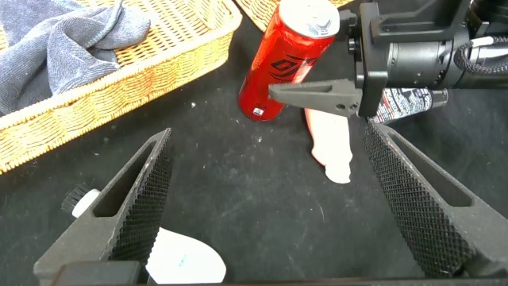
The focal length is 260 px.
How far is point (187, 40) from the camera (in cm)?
32.5
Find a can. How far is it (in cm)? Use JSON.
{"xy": [304, 25], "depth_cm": 20.3}
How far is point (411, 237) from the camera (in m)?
0.093
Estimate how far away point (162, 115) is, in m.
0.290
